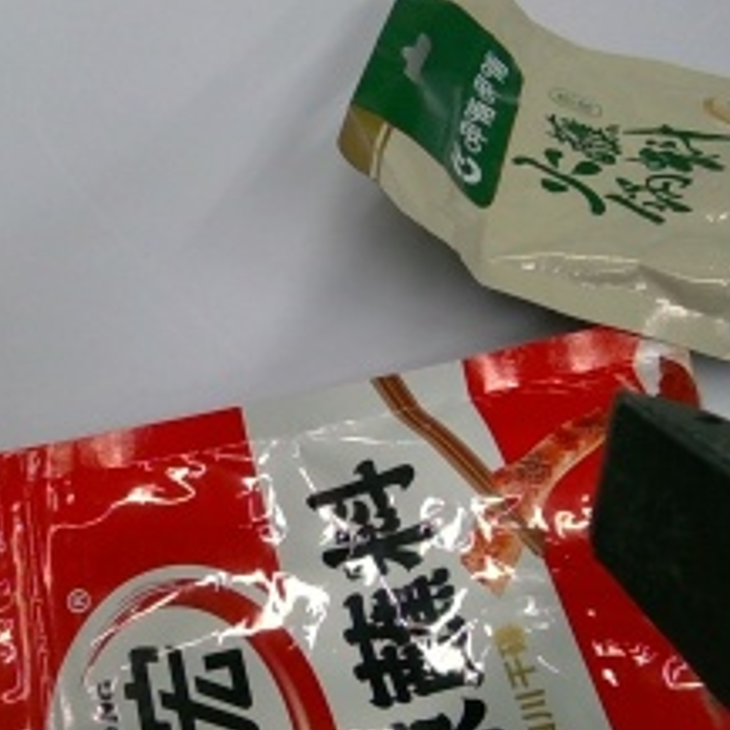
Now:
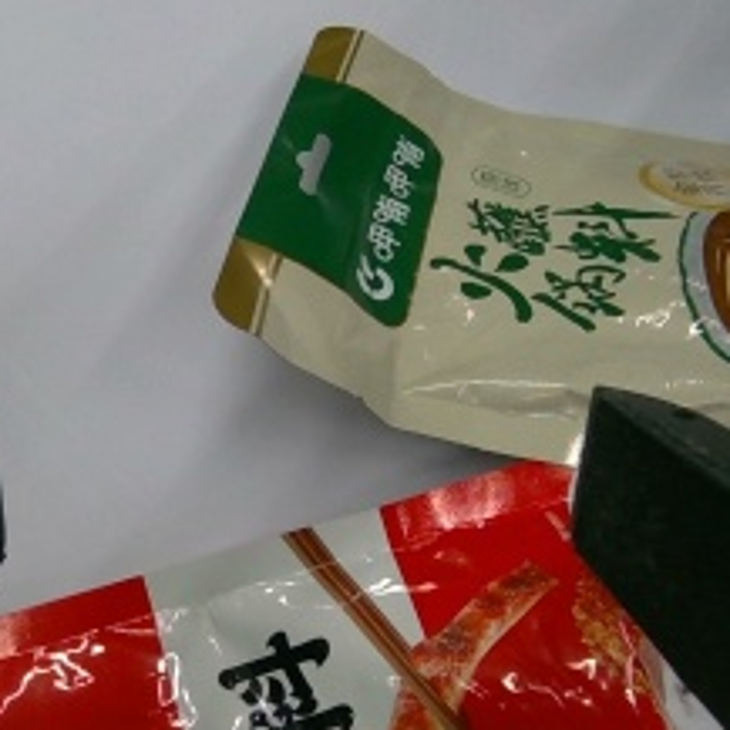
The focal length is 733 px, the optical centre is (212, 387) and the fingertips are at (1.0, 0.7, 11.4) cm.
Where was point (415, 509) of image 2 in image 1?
[494, 364]
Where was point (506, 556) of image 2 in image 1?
[579, 403]
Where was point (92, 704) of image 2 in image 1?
[188, 516]
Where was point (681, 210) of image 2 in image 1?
out of view
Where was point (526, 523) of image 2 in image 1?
[598, 378]
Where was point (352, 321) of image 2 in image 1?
[449, 193]
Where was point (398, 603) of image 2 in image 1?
[479, 439]
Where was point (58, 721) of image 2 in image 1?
[157, 528]
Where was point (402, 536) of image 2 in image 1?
[481, 386]
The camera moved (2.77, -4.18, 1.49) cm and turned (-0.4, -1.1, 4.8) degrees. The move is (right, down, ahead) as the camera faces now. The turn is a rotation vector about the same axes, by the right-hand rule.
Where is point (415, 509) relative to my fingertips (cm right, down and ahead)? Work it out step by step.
Same point in image 1: (494, 364)
Lens distortion: small
With the camera's turn undone = (494, 364) rotated by (0.4, 1.1, -4.8) degrees = (507, 334)
Disparity in y = 334 - 509 = -175 px
Pixels from centre = 334 - 387 = -53 px
Depth = (focal length · move down - pixels from centre · move ahead) / disparity = (733 · (-4.18) - (-53) · 1.49) / (-175) = (-3063.94 - (-78.97)) / (-175) = -2984.97 / (-175) = 17.1 cm
Right of the camera = (x - centre x) · depth / focal length = (415 - 212) · 17.1 / 733 = 4.7 cm
Down from the camera = (y - centre y) · depth / focal length = (509 - 387) · 17.1 / 733 = 2.8 cm
Offset = (right, down, depth) - fingertips = (4.7, 2.8, 17.1) - (1.0, 0.7, 11.4) = (3.7, 2.1, 5.7) cm
Between the fingers? no
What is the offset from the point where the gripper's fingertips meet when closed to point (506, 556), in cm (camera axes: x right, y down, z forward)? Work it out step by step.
Same point in image 1: (579, 403)
Lens distortion: small
With the camera's turn undone = (579, 403) rotated by (0.4, 1.1, -4.8) degrees = (597, 366)
Disparity in y = 366 - 556 = -190 px
Pixels from centre = 366 - 387 = -21 px
Depth = (focal length · move down - pixels from centre · move ahead) / disparity = (733 · (-4.18) - (-21) · 1.49) / (-190) = (-3063.94 - (-31.29)) / (-190) = -3032.65 / (-190) = 16.0 cm
Right of the camera = (x - centre x) · depth / focal length = (506 - 212) · 16.0 / 733 = 6.4 cm
Down from the camera = (y - centre y) · depth / focal length = (556 - 387) · 16.0 / 733 = 3.7 cm
Offset = (right, down, depth) - fingertips = (6.4, 3.7, 16.0) - (1.0, 0.7, 11.4) = (5.4, 3.0, 4.6) cm
Between the fingers? no
